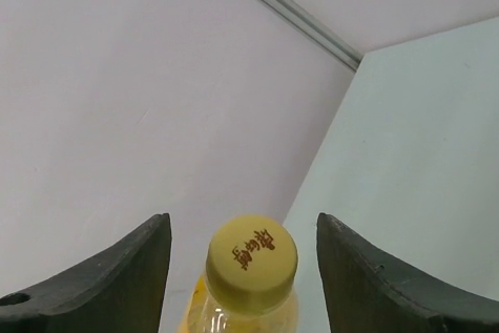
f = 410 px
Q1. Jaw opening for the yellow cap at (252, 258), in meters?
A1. 0.029

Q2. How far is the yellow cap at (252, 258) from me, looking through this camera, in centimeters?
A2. 13.3

